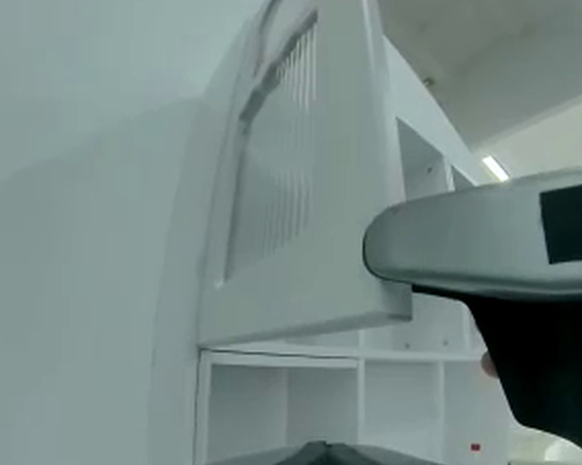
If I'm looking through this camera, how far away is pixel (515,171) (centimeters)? 476.2 cm
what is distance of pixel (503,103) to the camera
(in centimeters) 414.8 cm
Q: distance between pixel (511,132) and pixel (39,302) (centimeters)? 562.0 cm
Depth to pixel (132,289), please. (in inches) 22.0 in
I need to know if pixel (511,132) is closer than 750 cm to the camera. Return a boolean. true
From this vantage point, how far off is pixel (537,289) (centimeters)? 6.4 cm
